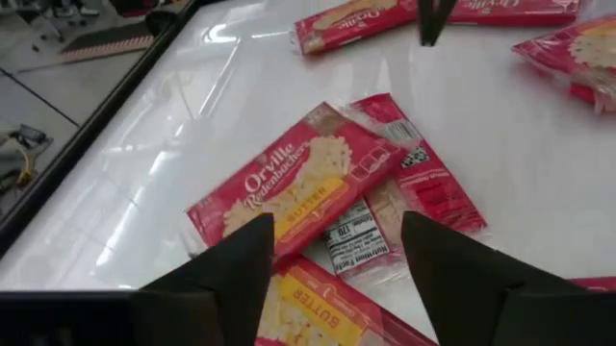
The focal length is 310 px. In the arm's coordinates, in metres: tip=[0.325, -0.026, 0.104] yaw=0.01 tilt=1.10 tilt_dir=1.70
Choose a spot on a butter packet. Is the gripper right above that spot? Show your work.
Butter packet: at (294, 188)
Going straight down, the gripper lands at: (368, 320)
Error right in the image ≈ -0.044 m
Error up in the image ≈ 0.097 m
Image right, in the arm's axes = (cos(yaw), sin(yaw)) = (cos(0.01), sin(0.01)) = (1.000, 0.010)
Image up, in the arm's axes = (-sin(yaw), cos(yaw)) = (-0.010, 1.000)
Move = error right × image right + error up × image up = -0.044 × (1.000, 0.010) + 0.097 × (-0.010, 1.000) = (-0.045, 0.097) m
New position = tip + move = (0.325, -0.026) + (-0.045, 0.097) = (0.280, 0.071) m
Length of the move = √((-0.045)² + 0.097²) = 0.107 m
Lined up (within 0.02 m)? 0.107 ≥ 0.02, so no
